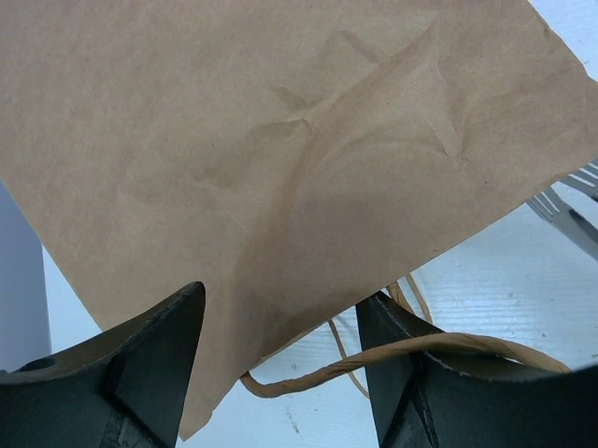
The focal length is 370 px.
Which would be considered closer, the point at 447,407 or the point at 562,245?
the point at 447,407

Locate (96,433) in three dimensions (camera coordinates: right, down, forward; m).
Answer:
(-0.039, 0.038, 0.067)

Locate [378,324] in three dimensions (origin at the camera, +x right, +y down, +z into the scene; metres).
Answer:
(0.022, 0.029, 0.110)

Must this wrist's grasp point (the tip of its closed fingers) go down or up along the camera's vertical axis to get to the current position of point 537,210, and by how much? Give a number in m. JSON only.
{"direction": "up", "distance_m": 0.036}

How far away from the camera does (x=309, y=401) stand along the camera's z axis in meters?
0.305

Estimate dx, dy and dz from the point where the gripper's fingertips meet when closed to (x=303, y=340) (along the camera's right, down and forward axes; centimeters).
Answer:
(0.7, 7.1, 15.7)

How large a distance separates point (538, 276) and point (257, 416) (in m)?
0.255

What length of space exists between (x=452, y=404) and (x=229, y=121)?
0.189 m

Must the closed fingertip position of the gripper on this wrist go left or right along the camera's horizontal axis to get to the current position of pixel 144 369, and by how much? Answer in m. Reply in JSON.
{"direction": "left", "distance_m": 0.031}

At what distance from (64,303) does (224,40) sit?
0.317m

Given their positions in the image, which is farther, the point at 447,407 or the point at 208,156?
the point at 208,156

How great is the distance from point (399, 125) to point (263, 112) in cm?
7.8

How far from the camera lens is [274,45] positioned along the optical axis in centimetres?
21.2

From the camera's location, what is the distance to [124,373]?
77 millimetres

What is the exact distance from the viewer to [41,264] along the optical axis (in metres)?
0.399

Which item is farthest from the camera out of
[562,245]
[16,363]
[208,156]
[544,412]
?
[16,363]

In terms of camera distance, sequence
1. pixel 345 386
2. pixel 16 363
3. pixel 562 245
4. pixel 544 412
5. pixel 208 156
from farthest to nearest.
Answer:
1. pixel 16 363
2. pixel 345 386
3. pixel 562 245
4. pixel 208 156
5. pixel 544 412

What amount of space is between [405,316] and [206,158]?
6.05 inches

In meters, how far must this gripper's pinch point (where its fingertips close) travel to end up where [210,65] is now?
0.147

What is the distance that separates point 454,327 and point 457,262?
0.161 feet

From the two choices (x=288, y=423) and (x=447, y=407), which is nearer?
(x=447, y=407)

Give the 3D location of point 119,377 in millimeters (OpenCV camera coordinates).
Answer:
(-39, 31, 75)

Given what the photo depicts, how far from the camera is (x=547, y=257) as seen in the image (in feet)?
0.836

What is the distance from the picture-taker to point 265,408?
1.038 ft

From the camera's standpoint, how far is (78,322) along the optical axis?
1.207ft

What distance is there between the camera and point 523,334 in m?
0.261

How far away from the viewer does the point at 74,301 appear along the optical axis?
14.49 inches
